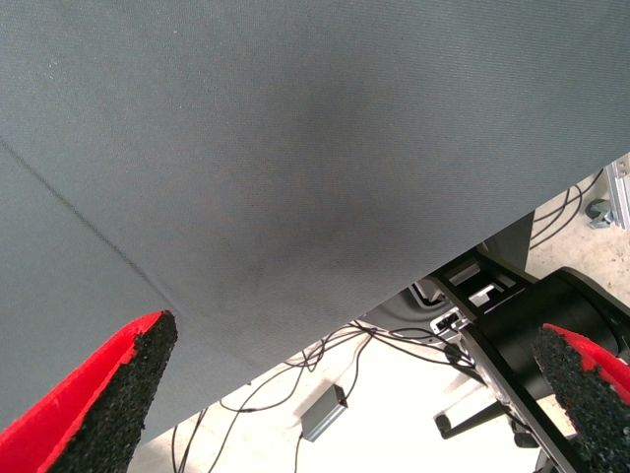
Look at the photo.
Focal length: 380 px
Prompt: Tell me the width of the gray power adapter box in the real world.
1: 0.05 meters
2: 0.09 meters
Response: 2

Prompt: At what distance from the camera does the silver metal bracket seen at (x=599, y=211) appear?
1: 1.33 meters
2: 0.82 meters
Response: 1

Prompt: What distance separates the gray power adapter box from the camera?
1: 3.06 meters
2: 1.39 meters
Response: 2

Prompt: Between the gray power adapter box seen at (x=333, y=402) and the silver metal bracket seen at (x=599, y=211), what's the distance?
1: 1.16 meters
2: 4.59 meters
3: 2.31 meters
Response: 1

